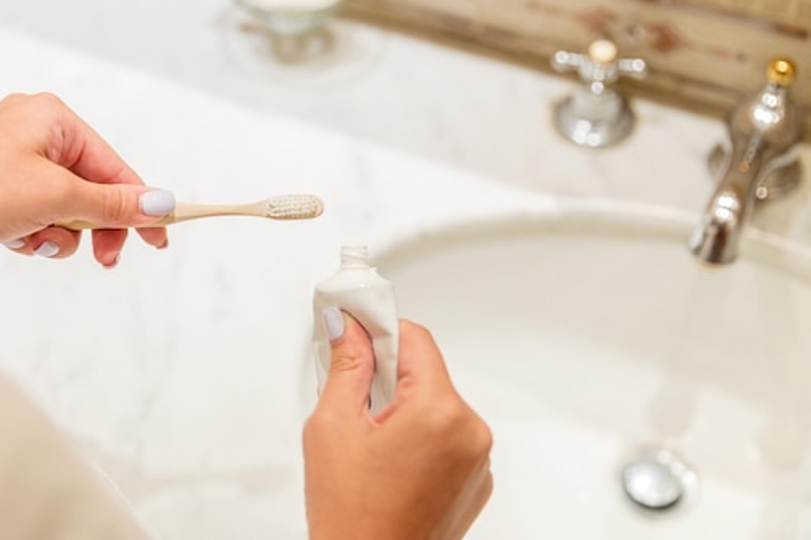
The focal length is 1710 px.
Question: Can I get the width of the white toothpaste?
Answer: In reality, the white toothpaste is 4.8 cm wide.

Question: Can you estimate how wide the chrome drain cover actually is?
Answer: To grasp the chrome drain cover, the gripper must open about 5.3 cm.

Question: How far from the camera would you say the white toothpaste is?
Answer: The distance between the lens and the white toothpaste is 97.0 cm.

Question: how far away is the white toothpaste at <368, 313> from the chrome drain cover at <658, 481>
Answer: The distance from the chrome drain cover at <658, 481> to the white toothpaste at <368, 313> is 35.2 cm.

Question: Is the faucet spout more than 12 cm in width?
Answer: nope

